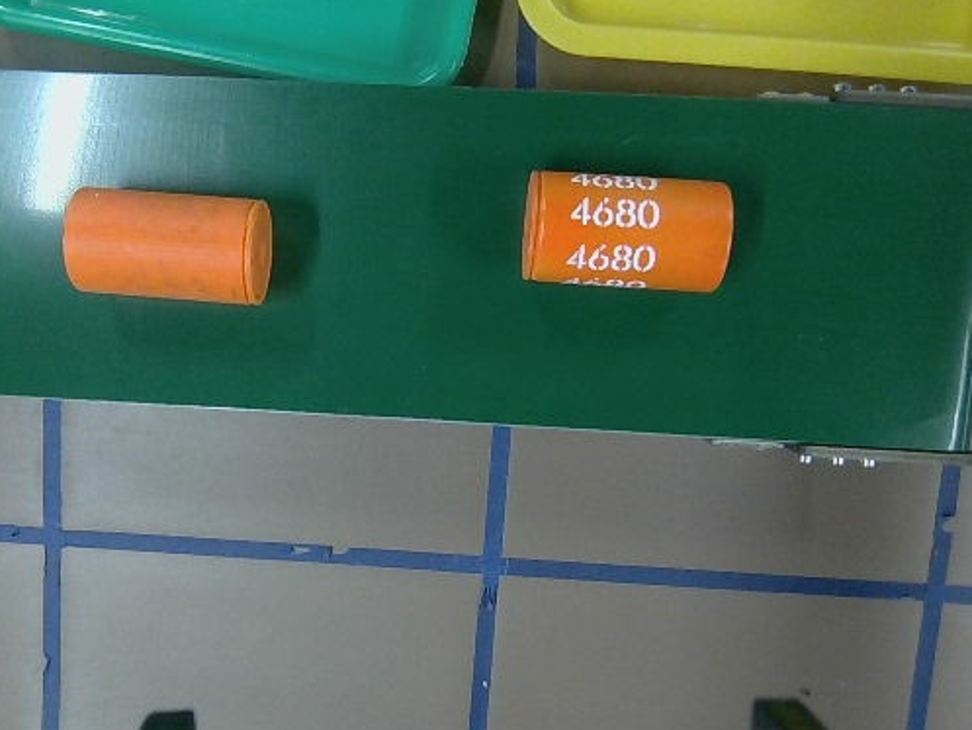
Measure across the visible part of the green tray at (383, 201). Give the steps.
Actual span ≈ 14.5 cm
Endpoints: (373, 412), (389, 86)
Apparent span = √((389 - 373)² + (412 - 86)²) = 326 px
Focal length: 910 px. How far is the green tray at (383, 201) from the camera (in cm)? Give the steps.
Depth = focal length × actual span / apparent span = 910 × 14.5 / 326 = 40.5 cm
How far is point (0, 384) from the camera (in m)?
0.424
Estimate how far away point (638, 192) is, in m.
0.373
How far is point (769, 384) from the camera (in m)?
0.407
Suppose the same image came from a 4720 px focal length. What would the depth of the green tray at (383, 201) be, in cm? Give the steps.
Depth = focal length × actual span / apparent span = 4720 × 14.5 / 326 = 209.9 cm
